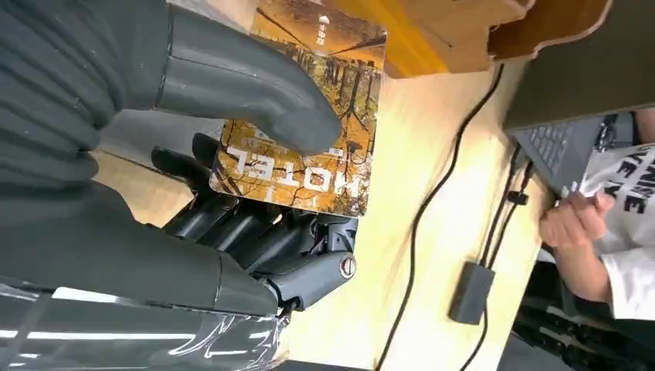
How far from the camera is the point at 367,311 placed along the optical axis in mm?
329

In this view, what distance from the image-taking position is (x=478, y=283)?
0.413m

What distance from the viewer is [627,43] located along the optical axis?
0.292 metres

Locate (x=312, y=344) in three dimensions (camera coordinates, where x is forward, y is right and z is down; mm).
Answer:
(293, -14, 137)

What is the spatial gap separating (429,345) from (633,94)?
31.8 cm

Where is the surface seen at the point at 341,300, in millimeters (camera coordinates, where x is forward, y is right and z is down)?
(308, 13, 104)

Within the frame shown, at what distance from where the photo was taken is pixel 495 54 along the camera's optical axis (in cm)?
21.7

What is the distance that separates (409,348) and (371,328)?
0.073 m

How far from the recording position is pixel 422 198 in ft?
1.183

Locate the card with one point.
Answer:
(309,179)

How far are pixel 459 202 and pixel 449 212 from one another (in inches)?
0.88

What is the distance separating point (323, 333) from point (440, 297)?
171 millimetres

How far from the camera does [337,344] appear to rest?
31.1 cm

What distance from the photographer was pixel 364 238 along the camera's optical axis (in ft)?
1.036

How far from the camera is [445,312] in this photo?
407mm
